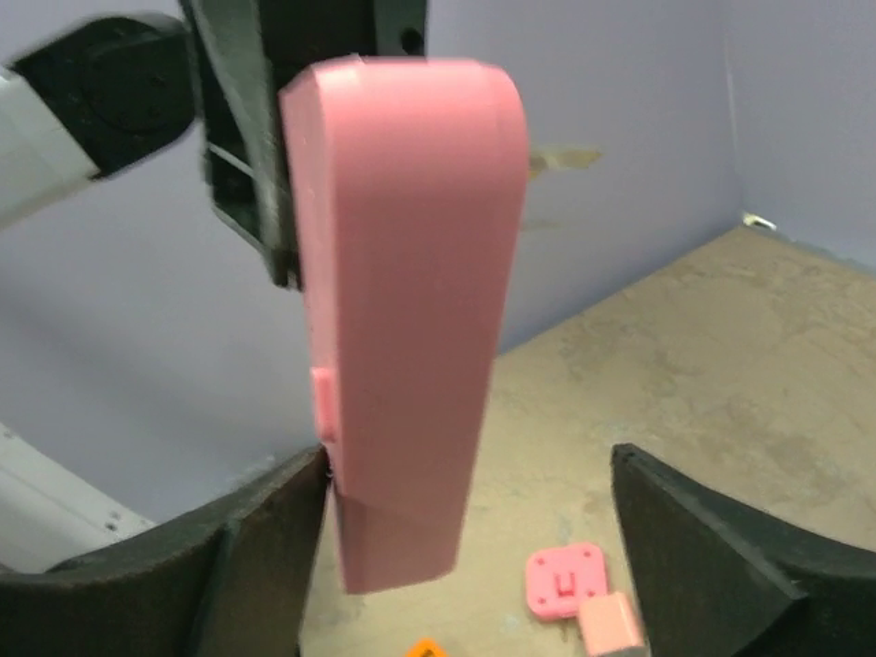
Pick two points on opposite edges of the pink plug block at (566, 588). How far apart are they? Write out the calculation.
Actual size: about 5.7 cm
Edge pixels: (560, 547), (571, 616)
Apparent size = sqrt((571 - 560)^2 + (616 - 547)^2) = 70 px
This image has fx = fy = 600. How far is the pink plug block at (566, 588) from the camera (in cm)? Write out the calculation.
Depth = focal length * actual size / apparent size = 600 * 5.7 / 70 = 48.9 cm
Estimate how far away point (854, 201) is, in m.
0.683
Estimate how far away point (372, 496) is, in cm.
12.4
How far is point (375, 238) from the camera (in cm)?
8.8
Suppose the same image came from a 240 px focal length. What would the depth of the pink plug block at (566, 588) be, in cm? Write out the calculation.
Depth = focal length * actual size / apparent size = 240 * 5.7 / 70 = 19.5 cm
